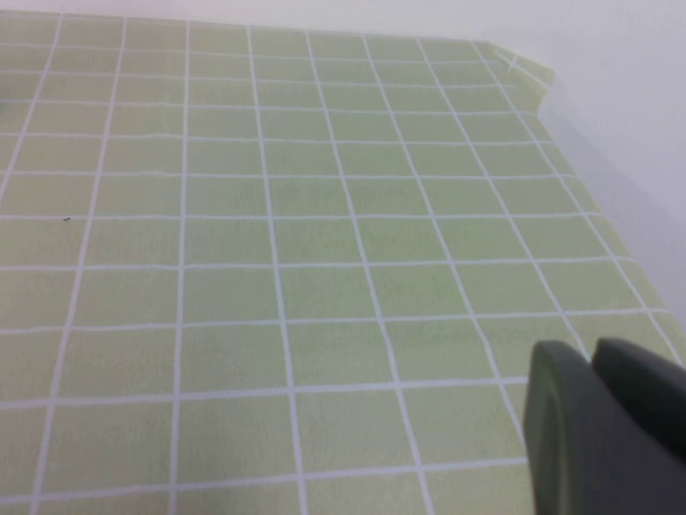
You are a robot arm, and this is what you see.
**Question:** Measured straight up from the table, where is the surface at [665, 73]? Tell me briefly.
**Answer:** Its height is 0.028 metres.

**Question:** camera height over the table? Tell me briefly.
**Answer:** The camera is at 0.231 metres.

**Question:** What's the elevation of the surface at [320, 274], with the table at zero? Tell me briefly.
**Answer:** Its height is 0.000 metres.

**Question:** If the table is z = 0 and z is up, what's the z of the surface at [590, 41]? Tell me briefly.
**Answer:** It's 0.017 metres up.

